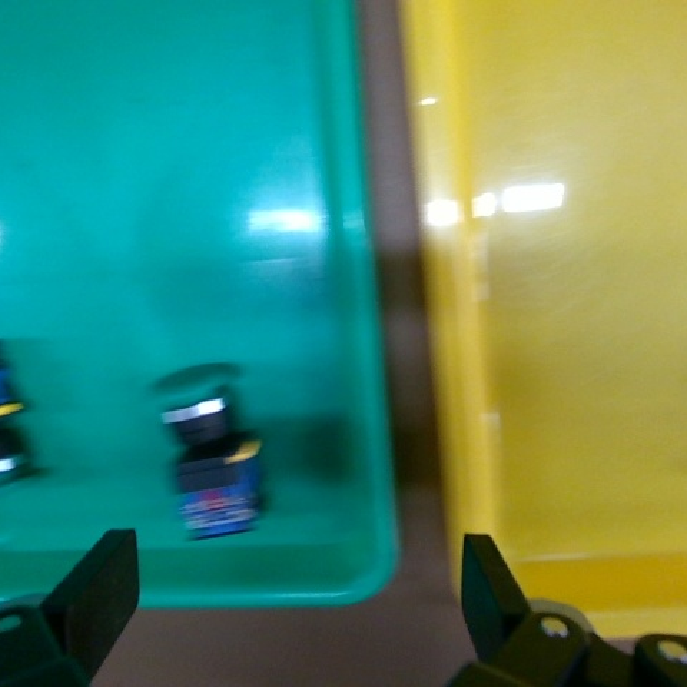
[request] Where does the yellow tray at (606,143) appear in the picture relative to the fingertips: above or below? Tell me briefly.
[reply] The yellow tray at (606,143) appears above the fingertips in the picture.
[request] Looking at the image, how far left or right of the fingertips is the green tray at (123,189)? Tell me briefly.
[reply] 0.093 m left, more or less.
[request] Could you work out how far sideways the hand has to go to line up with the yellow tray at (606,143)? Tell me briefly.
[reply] I'd say 0.127 m right.
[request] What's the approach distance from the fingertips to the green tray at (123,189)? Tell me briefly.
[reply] Estimated 0.118 m.
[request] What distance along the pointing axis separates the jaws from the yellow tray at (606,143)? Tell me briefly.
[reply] Roughly 0.092 m ahead of the tips.
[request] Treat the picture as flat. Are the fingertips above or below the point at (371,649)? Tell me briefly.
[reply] The fingertips appear above the point at (371,649) in the picture.
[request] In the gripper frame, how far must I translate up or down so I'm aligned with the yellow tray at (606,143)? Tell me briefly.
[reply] I'd say 0.138 m up.
